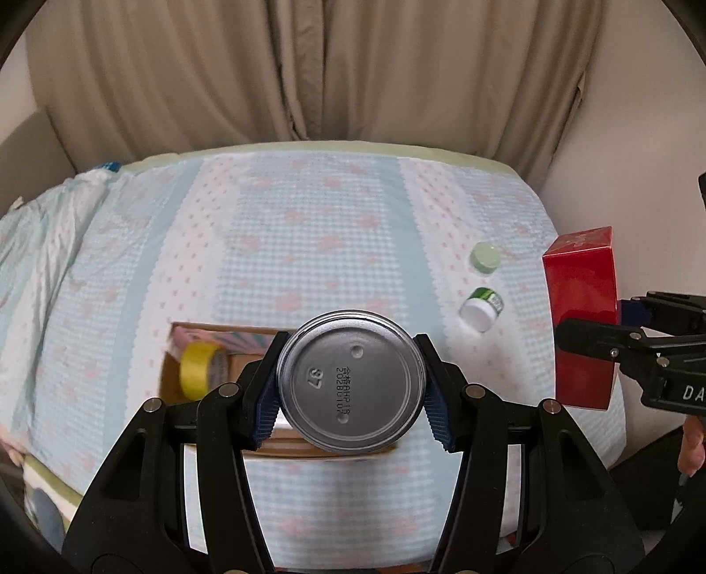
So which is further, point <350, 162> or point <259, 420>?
Point <350, 162>, I'd say.
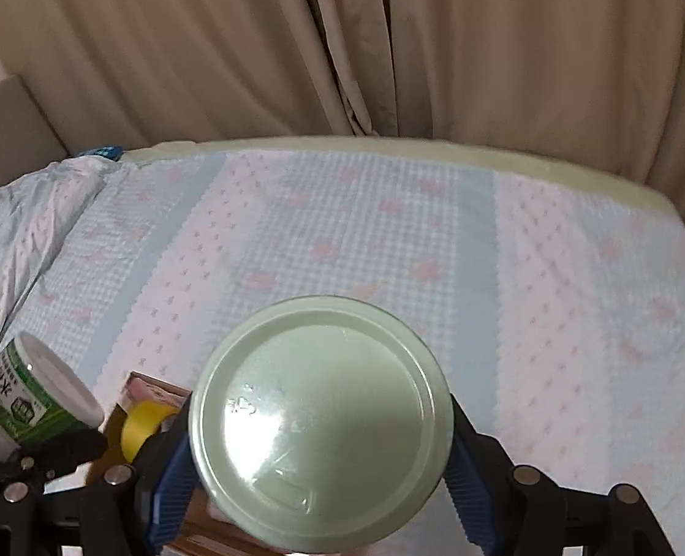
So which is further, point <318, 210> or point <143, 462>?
Point <318, 210>, I'd say.
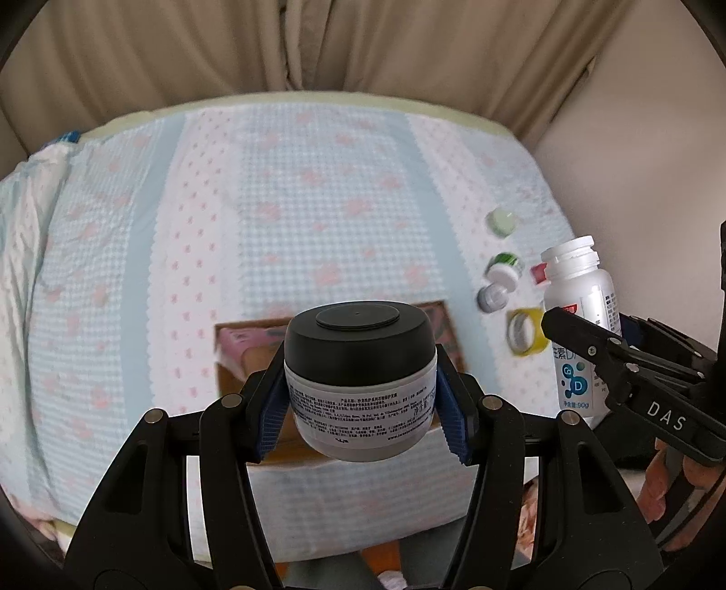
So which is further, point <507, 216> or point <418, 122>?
Point <418, 122>, I'd say.
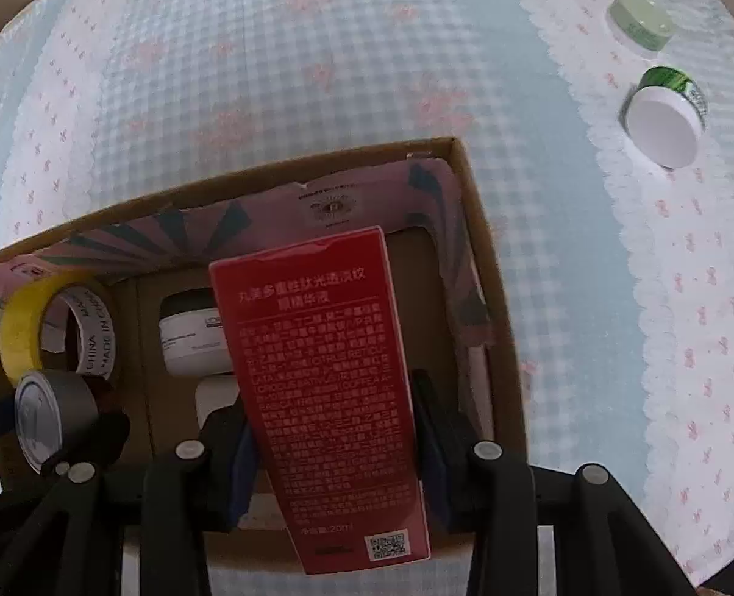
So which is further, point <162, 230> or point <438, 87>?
Point <438, 87>, I'd say.
